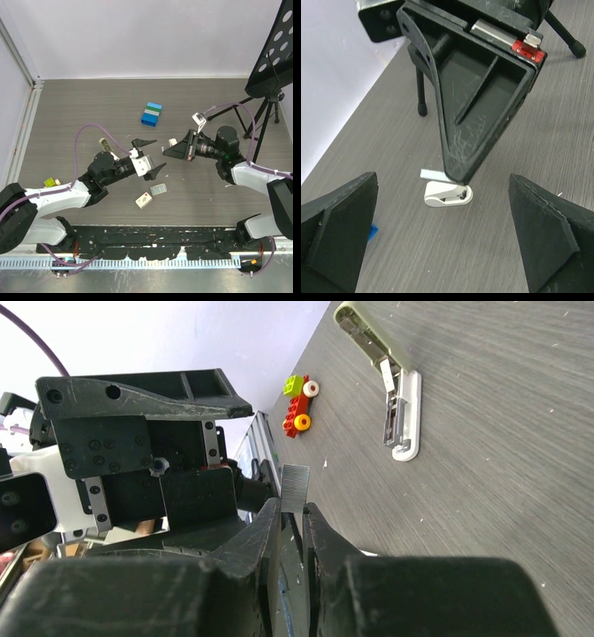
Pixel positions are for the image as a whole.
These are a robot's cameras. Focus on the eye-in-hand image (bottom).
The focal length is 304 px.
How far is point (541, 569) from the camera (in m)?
0.20
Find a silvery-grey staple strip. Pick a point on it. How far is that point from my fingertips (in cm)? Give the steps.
Where the fingertips would meet: pixel (292, 504), depth ≈ 14.9 cm
Silvery-grey staple strip: pixel (295, 486), depth ≈ 14.2 cm
Ahead = object depth - fingertip depth = 14.2 - 14.9 = -0.7 cm
Right of the fingertips ≈ 0.1 cm
Down from the fingertips ≈ -0.9 cm
Distance = √(ahead² + right² + down²) = √((-0.7)² + 0.1² + (-0.9)²) = 1.1 cm
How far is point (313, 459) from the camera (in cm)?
49.5
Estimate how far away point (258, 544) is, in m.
0.09
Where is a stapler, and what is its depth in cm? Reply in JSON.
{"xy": [392, 392], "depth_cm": 32.8}
